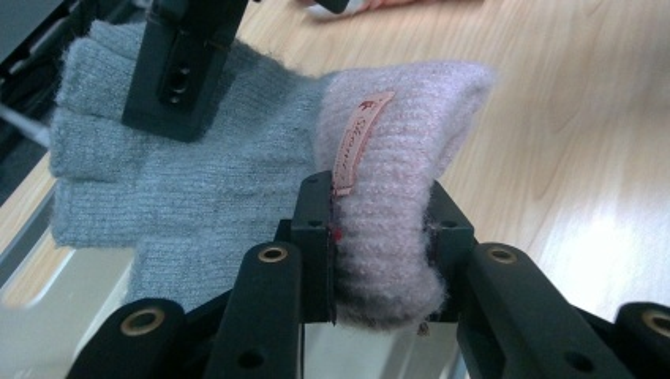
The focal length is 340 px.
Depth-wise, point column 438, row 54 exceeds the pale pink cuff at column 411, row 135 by 225 millimeters.
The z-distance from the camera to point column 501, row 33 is 307 millimeters.
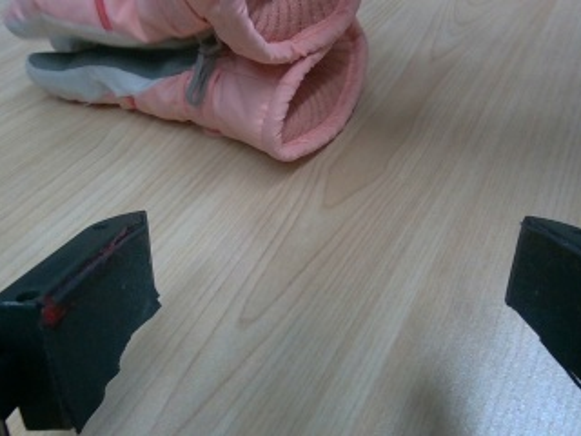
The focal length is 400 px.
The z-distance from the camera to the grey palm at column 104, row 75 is 208 millimeters.
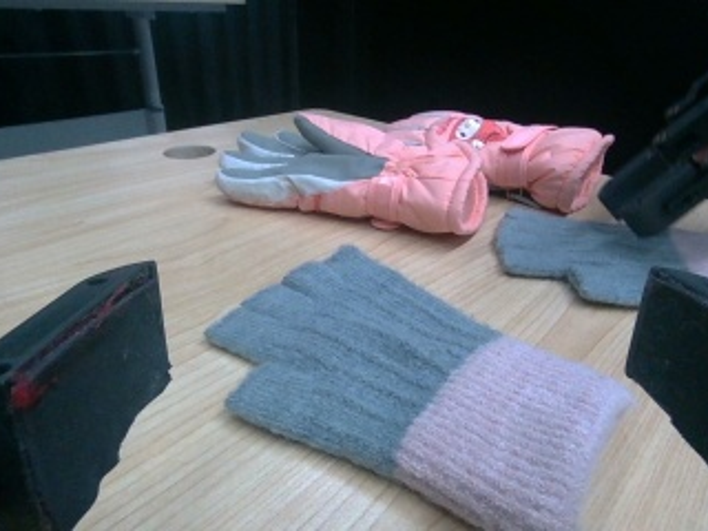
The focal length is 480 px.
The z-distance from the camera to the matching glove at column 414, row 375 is 181 millimeters.
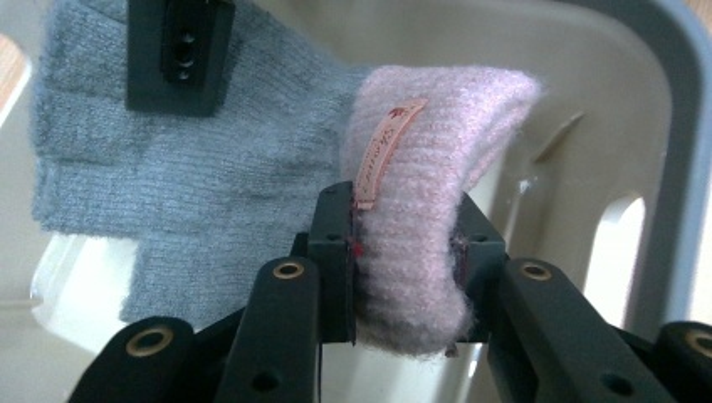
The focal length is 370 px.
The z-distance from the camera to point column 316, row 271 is 70 millimeters.
